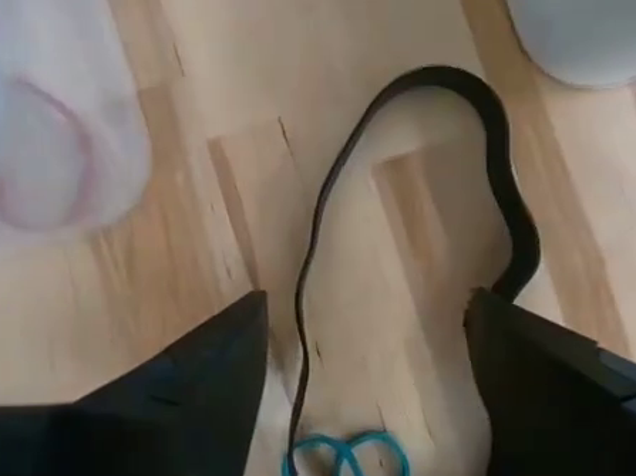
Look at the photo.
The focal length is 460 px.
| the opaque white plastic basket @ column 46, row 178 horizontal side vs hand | Left. |
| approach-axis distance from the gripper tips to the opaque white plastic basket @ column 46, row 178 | 0.044 m. |
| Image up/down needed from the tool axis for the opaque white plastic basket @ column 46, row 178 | Up. |
